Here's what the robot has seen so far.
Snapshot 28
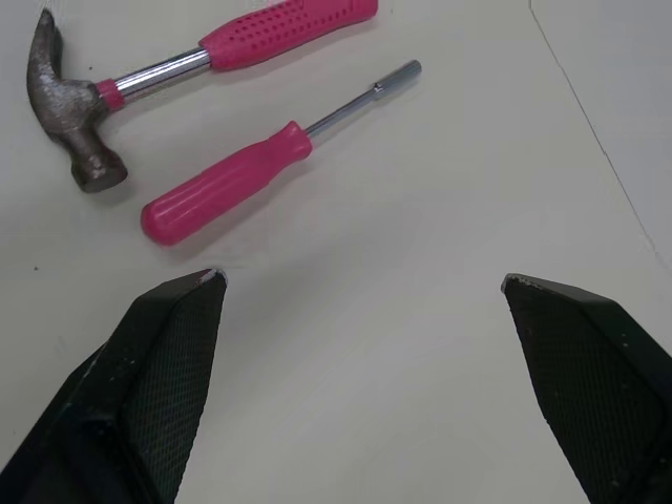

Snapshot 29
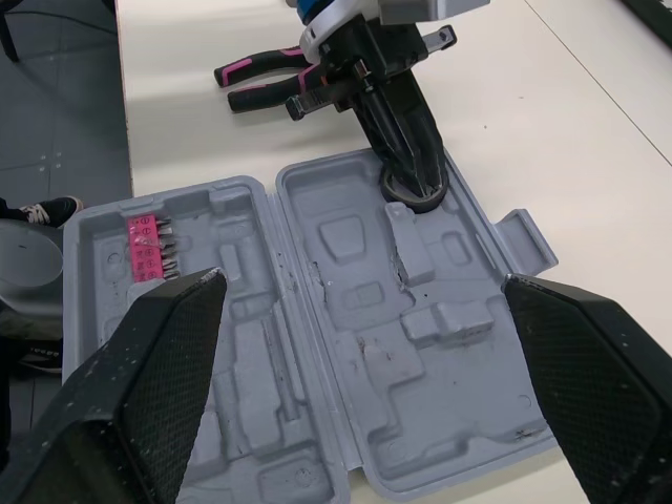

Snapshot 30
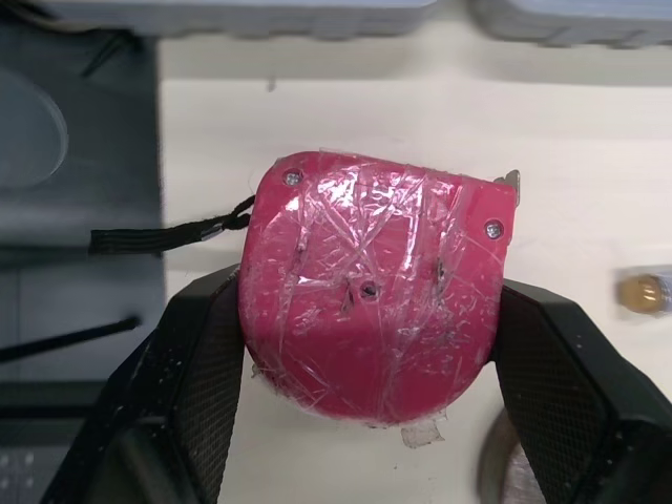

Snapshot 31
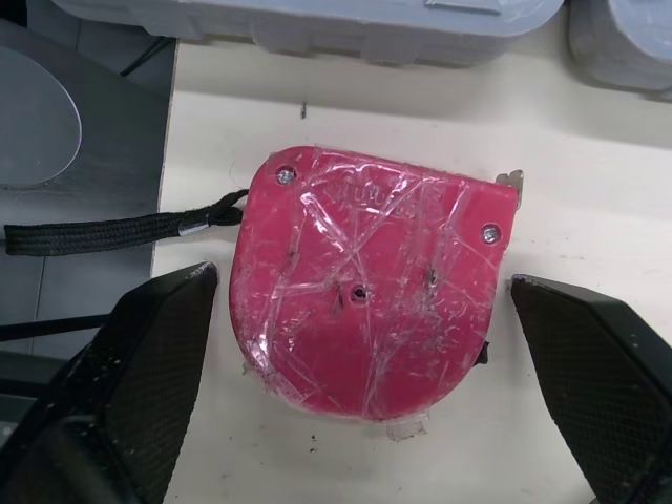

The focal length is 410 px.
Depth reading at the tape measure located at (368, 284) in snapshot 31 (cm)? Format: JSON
{"answer_cm": 8.6}
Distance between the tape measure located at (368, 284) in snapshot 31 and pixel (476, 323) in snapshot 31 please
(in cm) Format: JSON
{"answer_cm": 2.5}
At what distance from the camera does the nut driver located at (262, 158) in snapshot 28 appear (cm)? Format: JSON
{"answer_cm": 18.8}
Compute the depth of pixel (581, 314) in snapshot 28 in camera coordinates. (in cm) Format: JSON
{"answer_cm": 7.1}
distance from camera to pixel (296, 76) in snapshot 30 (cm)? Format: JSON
{"answer_cm": 12.4}
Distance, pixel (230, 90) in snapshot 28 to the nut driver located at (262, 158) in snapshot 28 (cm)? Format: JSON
{"answer_cm": 3.9}
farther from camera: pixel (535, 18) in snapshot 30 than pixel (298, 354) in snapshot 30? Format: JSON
{"answer": true}
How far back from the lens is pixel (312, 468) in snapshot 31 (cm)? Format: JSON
{"answer_cm": 10.3}
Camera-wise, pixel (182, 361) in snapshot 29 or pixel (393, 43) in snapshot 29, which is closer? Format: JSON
{"answer": "pixel (182, 361) in snapshot 29"}
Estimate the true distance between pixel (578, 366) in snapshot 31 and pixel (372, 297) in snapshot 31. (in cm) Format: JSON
{"answer_cm": 4.0}
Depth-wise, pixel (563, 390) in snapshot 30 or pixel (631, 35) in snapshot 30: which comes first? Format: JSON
{"answer": "pixel (563, 390) in snapshot 30"}
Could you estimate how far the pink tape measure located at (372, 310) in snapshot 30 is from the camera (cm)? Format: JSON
{"answer_cm": 8.4}
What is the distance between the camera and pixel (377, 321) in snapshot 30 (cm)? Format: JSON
{"answer_cm": 8.4}
